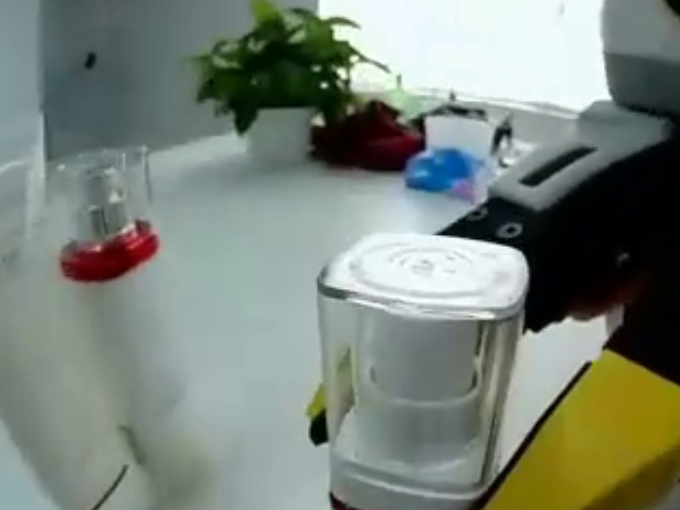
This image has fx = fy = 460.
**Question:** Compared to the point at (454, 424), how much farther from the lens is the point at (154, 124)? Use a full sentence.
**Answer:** Along the optical axis, the point at (154, 124) is offset behind the point at (454, 424) by 2.54 m.

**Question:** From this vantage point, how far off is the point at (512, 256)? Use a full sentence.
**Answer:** The z-distance from the camera to the point at (512, 256) is 0.07 m.

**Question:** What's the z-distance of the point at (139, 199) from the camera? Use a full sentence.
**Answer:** The picture puts the point at (139, 199) at a depth of 0.17 m.

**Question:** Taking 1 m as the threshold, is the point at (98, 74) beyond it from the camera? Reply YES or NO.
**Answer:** YES

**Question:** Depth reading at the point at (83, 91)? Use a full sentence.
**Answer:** Along the camera's viewing axis, the point at (83, 91) is 2.62 m out.

